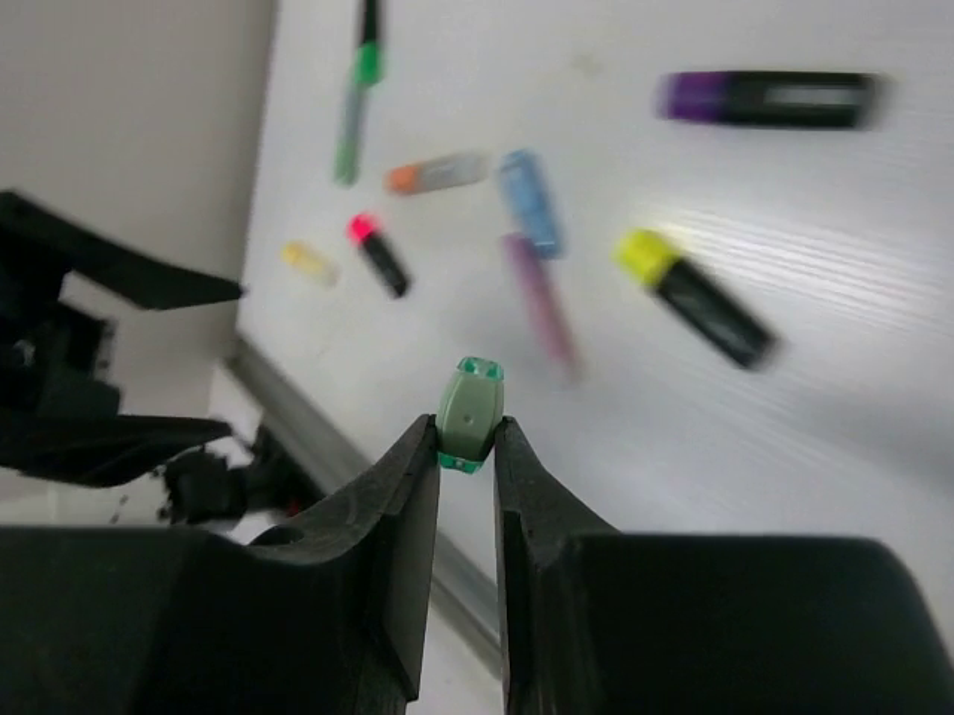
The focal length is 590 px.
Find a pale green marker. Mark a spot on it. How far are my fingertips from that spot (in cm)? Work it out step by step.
Where the fingertips would meet: at (466, 428), depth: about 14.9 cm
Pale green marker: at (473, 410), depth: about 13.8 cm
Forward = object depth - fingertip depth = 13.8 - 14.9 = -1.1 cm
Right of the fingertips: about 0.2 cm
Down from the fingertips: about -0.6 cm
Straight-line distance = sqrt(forward^2 + right^2 + down^2) = sqrt((-1.1)^2 + 0.2^2 + (-0.6)^2) = 1.3 cm
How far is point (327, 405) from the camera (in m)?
0.662
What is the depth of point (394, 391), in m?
0.561
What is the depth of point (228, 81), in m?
0.785
